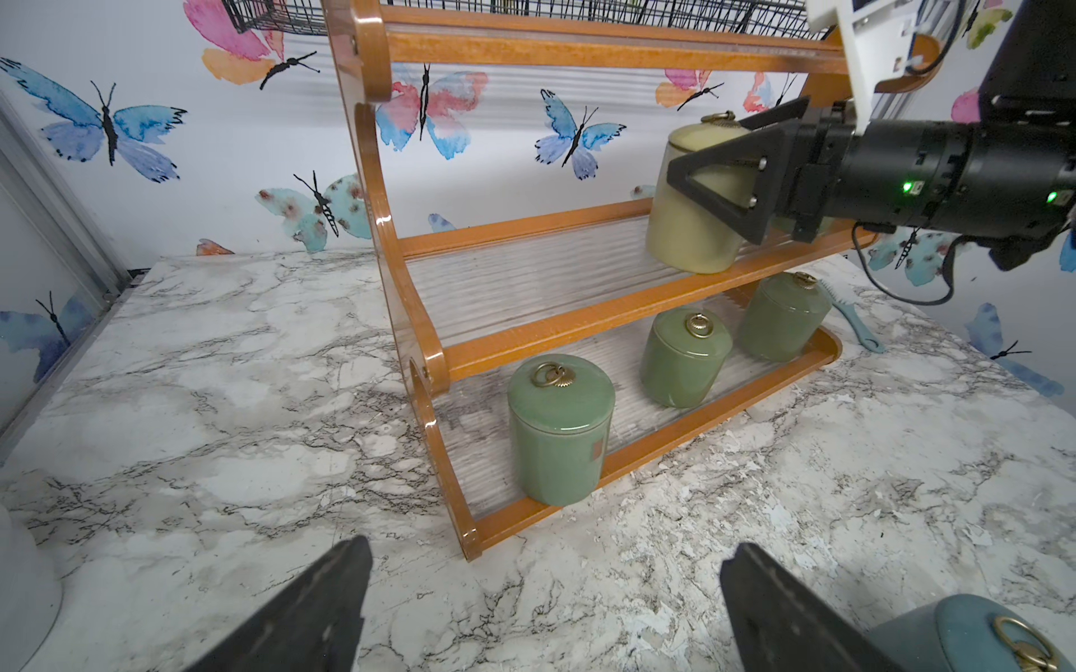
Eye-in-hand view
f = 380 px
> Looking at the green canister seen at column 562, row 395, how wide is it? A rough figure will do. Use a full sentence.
Side to side, the width of the green canister seen at column 562, row 395 is about 0.07 metres.
